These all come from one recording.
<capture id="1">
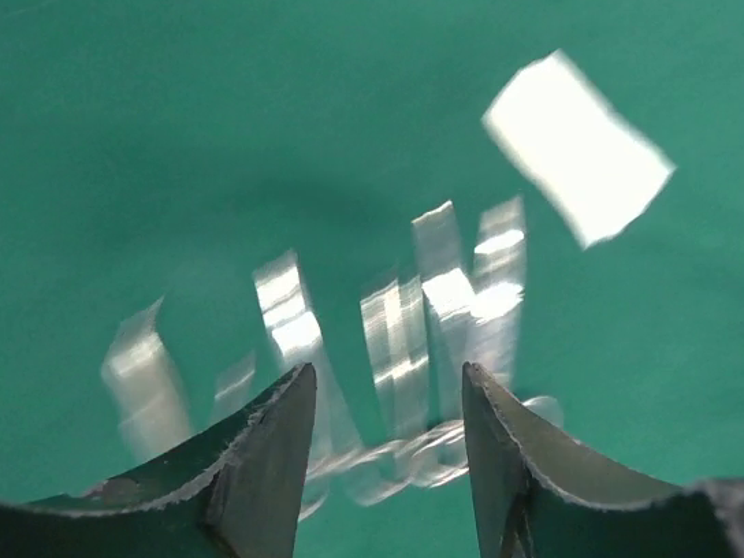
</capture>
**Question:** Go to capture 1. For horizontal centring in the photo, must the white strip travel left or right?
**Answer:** left

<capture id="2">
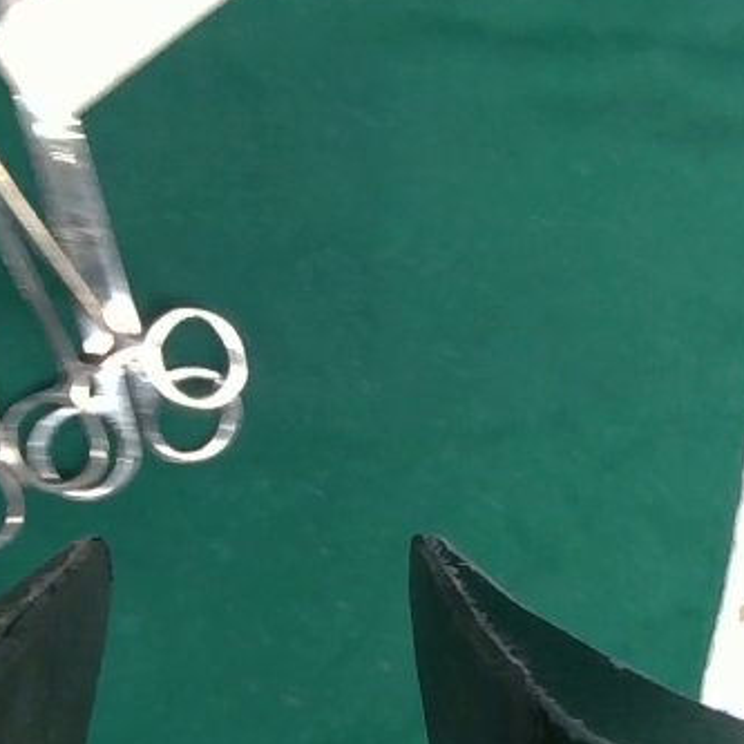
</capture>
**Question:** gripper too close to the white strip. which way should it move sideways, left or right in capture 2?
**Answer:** right

